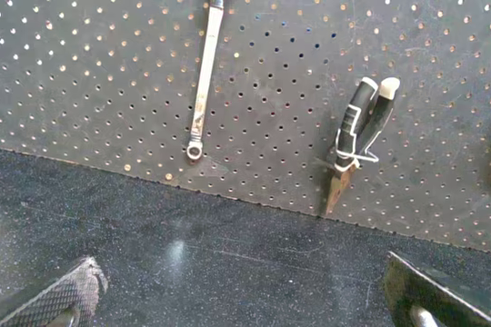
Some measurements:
Question: wrist camera vertical offset from the gripper axis to the wrench at (205, 82)
In millimeters, please.
Answer: up by 14mm

Question: What left-right shift would put the TCP in line with the wrench at (205, 82), in millimeters?
Answer: left by 45mm

Question: Along the line the hand is pointing, how far ahead of the fingertips does the wrench at (205, 82) lie, in millimeters?
Answer: 240mm

